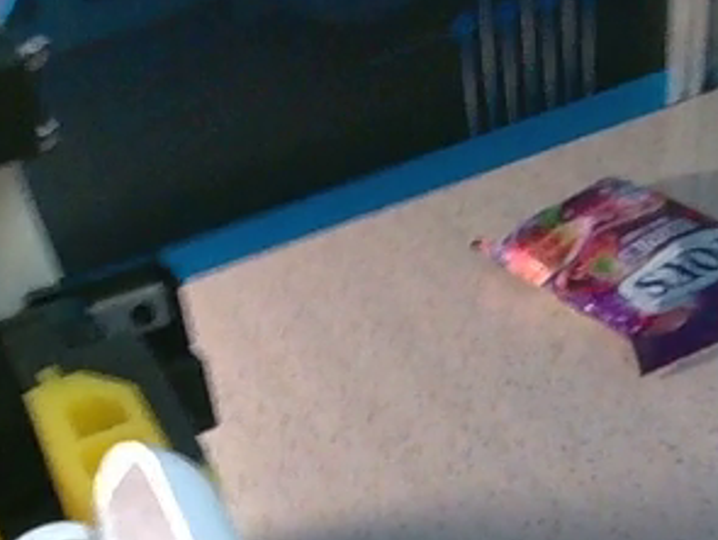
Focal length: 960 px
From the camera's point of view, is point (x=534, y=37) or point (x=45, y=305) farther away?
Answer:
Point (x=534, y=37), I'd say.
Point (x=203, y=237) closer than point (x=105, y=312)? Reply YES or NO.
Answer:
NO
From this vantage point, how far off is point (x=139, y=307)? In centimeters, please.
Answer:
About 21.8 centimetres.
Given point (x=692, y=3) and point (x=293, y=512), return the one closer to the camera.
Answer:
The closer one is point (x=293, y=512).
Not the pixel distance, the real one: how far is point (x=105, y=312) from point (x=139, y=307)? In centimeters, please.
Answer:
roughly 1.2 centimetres
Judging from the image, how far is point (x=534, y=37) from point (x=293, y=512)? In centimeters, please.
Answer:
Just about 48.8 centimetres.
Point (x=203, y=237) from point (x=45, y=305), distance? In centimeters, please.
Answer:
Roughly 57.1 centimetres in a straight line.
